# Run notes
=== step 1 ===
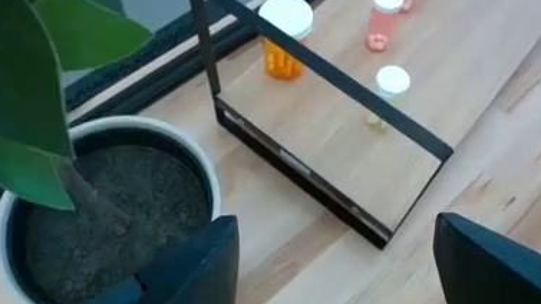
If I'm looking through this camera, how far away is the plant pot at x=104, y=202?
26.6 cm.

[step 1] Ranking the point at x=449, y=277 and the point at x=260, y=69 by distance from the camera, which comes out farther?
The point at x=260, y=69.

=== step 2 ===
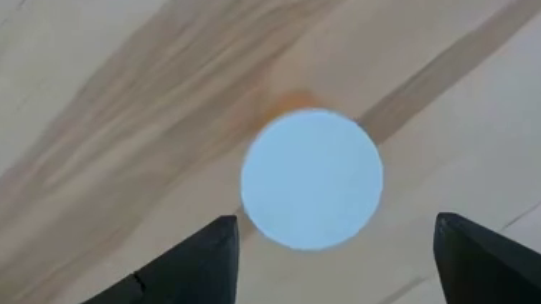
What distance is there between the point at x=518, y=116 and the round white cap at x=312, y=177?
12.3 cm.

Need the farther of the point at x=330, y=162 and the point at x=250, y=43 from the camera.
The point at x=250, y=43.

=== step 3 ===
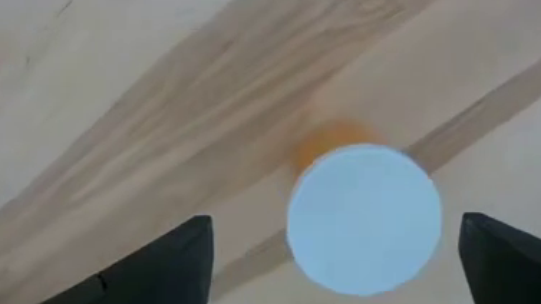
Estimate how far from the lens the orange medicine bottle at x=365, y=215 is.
12.9 cm.

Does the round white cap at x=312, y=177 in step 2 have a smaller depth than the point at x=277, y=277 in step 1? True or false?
True.

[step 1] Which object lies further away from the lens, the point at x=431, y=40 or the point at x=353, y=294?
The point at x=431, y=40.

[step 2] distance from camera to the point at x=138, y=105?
20.3 cm.

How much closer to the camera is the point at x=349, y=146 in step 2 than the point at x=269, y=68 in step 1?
29.8 cm.

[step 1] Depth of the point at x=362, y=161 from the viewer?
39.7 cm.

